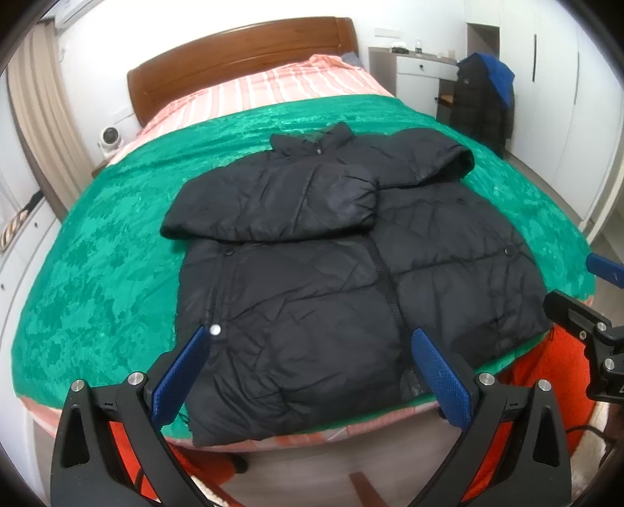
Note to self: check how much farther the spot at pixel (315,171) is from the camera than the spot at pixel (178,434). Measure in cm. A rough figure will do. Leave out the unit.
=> 16
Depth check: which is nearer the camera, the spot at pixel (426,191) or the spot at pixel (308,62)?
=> spot at pixel (426,191)
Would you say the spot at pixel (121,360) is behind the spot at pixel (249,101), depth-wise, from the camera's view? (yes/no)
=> no
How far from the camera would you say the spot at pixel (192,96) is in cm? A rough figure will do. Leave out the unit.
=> 132
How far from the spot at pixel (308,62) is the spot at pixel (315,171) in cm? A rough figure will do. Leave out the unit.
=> 167
